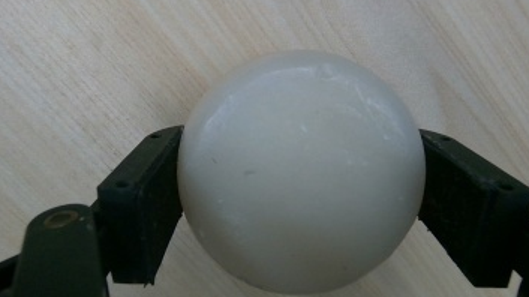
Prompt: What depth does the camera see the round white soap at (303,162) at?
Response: 7.5 centimetres

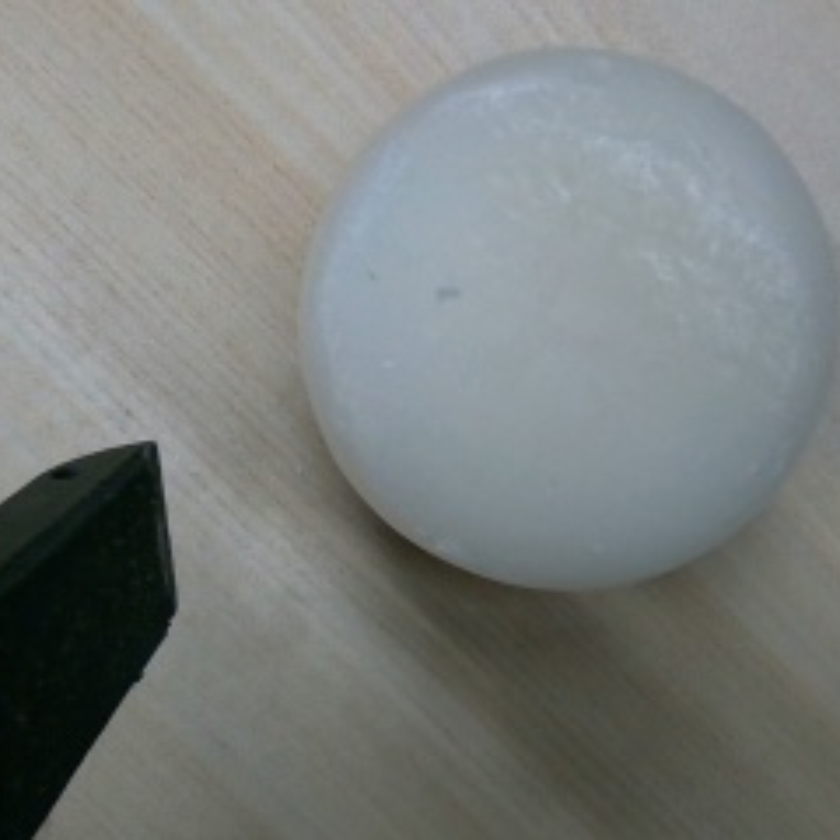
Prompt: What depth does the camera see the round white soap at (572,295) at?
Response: 8.7 centimetres

